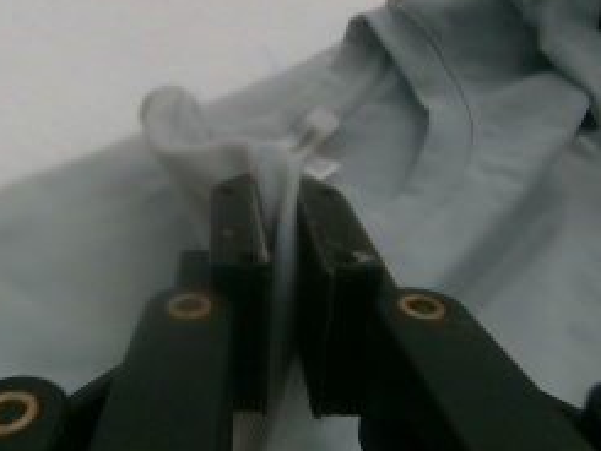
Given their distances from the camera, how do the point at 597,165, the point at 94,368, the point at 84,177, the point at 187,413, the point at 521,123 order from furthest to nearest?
the point at 597,165
the point at 521,123
the point at 84,177
the point at 94,368
the point at 187,413

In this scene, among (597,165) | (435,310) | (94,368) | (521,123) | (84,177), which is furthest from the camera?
(597,165)

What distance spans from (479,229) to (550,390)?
0.190ft

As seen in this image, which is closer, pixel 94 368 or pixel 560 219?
pixel 94 368

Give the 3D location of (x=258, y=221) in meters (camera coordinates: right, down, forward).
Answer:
(-0.007, -0.001, 0.087)

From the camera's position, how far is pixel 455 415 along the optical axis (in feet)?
0.19

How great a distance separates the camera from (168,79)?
29.2 centimetres

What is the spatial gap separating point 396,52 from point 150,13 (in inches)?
7.74

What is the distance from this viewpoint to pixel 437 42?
248 millimetres

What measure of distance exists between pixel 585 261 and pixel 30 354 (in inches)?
8.59

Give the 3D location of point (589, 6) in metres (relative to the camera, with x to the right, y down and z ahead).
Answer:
(0.126, -0.097, 0.251)

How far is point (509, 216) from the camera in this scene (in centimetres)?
22.2

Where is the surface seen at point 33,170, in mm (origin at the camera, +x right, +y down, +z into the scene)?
(-116, -24, 216)

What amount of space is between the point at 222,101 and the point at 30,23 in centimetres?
14.5

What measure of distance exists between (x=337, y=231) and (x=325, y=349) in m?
0.02

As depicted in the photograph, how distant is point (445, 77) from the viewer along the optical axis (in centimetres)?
24.7

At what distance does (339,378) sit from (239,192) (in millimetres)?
36

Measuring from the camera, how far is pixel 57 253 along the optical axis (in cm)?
16.9

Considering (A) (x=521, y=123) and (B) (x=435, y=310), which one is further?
(A) (x=521, y=123)

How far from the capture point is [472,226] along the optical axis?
0.21 metres

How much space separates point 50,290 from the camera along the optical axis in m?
0.15

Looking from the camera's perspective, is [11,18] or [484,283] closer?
[484,283]

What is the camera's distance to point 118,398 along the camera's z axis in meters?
0.06
